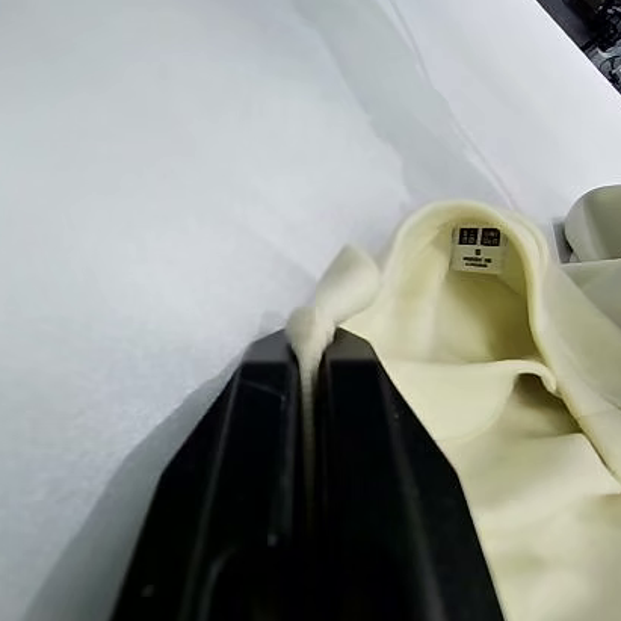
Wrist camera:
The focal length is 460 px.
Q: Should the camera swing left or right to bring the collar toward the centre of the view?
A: right
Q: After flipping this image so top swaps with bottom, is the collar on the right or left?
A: right
